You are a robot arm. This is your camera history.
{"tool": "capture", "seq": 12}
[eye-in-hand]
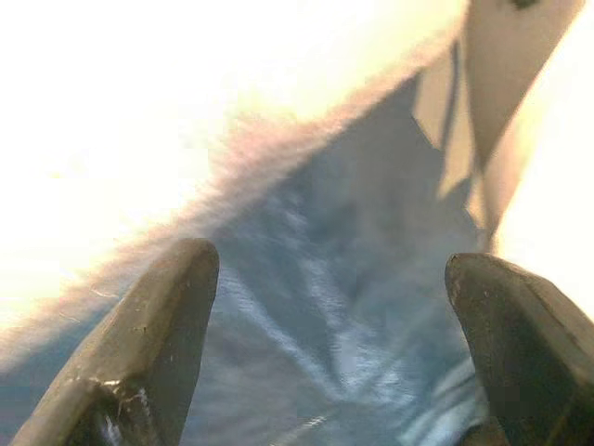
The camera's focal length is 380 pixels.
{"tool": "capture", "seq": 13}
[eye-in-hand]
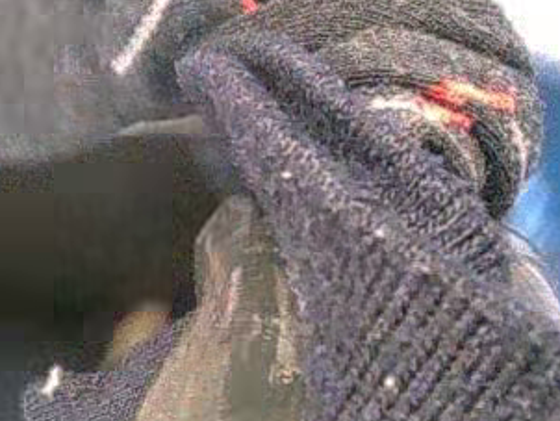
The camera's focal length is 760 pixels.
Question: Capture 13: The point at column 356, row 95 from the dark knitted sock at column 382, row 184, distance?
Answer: 9 millimeters.

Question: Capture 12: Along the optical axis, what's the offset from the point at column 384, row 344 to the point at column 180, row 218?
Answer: -164 millimeters.

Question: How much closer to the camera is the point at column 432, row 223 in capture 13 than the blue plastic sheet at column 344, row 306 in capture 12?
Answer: 245 millimeters.

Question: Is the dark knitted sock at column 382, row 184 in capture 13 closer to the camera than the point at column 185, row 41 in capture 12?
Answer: Yes.

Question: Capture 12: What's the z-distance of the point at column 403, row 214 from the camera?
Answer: 318 millimeters.

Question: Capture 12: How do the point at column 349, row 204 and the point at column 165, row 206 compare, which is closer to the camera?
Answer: The point at column 165, row 206.

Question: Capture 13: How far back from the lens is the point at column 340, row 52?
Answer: 74 millimeters.

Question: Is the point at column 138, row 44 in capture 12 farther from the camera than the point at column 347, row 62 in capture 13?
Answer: Yes.

